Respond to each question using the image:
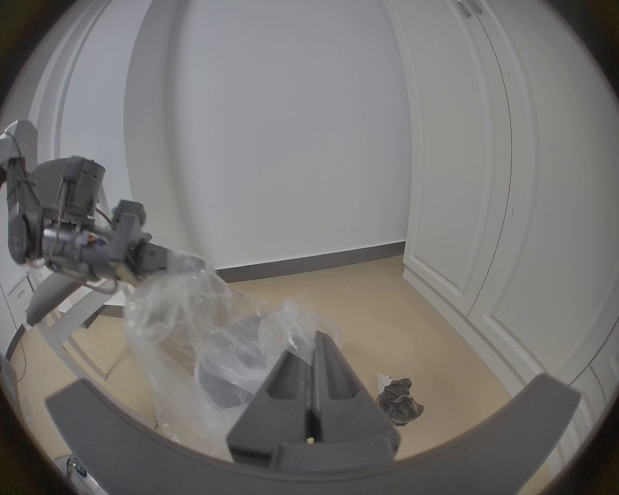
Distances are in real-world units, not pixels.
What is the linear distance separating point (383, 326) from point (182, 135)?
3.823 feet

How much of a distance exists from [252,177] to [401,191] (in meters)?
0.779

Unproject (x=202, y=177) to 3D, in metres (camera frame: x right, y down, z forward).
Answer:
(-0.491, -0.330, 0.649)

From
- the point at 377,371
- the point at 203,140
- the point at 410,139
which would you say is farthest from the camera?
the point at 410,139

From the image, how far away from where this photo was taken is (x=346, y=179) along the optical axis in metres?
0.756

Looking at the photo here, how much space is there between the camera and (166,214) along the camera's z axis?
0.573m

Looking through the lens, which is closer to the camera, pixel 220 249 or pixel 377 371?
pixel 377 371

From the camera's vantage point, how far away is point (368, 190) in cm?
79.3

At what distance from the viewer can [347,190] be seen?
2.554ft

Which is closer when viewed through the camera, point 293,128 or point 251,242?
point 293,128

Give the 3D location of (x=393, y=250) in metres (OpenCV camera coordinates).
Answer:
(0.522, 0.015, 0.962)

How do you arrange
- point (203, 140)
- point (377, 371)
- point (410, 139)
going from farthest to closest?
point (410, 139) → point (203, 140) → point (377, 371)

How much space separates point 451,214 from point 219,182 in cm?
92.9

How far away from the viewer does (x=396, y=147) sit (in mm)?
715

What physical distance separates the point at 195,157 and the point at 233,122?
9.12 inches

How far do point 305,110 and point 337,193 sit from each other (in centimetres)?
41.5

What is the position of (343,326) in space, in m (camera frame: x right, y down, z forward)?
(0.125, 0.282, 0.560)

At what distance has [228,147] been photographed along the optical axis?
2.030ft

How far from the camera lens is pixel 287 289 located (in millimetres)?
794

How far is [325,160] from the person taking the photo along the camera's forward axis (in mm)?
709

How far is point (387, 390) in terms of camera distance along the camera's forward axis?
249mm

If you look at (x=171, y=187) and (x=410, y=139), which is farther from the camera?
(x=410, y=139)

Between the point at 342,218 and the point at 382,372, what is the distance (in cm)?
68.0
